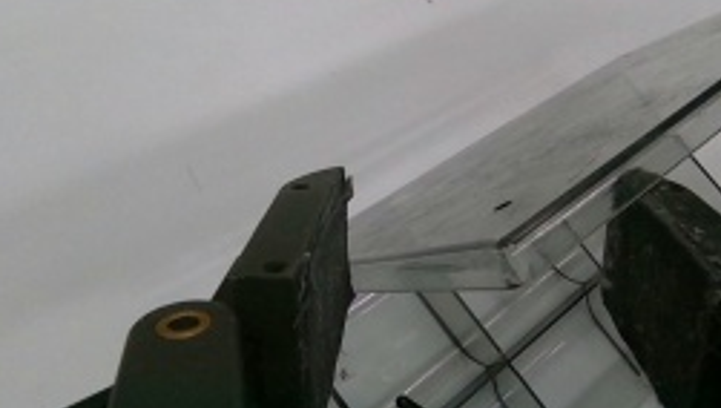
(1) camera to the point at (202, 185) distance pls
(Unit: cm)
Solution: 24.6 cm
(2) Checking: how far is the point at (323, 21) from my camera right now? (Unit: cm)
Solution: 29.5 cm
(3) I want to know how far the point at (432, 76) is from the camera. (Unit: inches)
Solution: 11.6 in
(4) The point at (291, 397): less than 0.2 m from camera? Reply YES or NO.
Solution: YES
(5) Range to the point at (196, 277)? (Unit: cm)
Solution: 23.1 cm
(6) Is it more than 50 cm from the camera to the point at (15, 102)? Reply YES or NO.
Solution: NO
